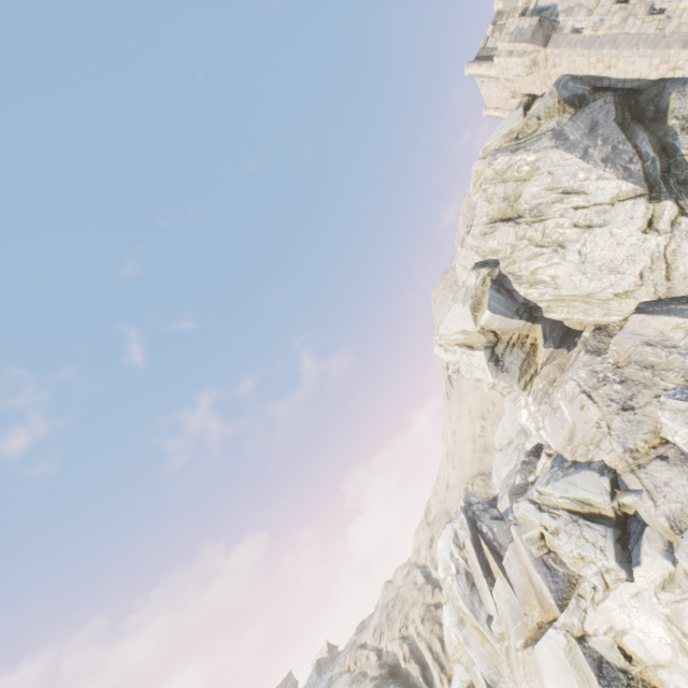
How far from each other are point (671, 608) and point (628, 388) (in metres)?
8.98

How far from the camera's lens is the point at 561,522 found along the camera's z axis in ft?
54.5

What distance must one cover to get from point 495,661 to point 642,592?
9931 millimetres

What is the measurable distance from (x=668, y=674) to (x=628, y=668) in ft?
4.38

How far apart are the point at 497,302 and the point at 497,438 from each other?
16.3 m

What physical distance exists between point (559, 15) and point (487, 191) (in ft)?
31.8

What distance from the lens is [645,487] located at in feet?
47.7

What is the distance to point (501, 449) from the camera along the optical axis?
32.2 meters

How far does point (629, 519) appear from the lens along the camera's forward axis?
49.4 ft

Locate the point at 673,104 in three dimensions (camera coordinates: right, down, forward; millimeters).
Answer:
(17166, -12461, 17922)

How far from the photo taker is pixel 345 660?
40875 millimetres

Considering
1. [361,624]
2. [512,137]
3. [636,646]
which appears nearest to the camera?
[636,646]

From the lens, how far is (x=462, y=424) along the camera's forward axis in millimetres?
61062

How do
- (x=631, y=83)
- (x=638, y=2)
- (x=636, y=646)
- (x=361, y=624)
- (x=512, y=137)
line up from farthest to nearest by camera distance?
1. (x=361, y=624)
2. (x=512, y=137)
3. (x=631, y=83)
4. (x=638, y=2)
5. (x=636, y=646)

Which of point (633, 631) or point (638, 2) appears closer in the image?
point (633, 631)

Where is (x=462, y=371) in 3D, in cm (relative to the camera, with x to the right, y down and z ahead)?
(982, 227, 2844)

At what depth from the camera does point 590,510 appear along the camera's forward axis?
633 inches

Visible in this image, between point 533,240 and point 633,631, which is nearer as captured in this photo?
point 633,631

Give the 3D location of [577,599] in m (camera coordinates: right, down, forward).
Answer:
(10.45, 11.41, 15.38)

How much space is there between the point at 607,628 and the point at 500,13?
131 feet

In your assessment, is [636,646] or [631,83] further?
[631,83]

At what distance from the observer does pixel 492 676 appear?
61.3 ft

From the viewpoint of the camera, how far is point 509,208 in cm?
2292
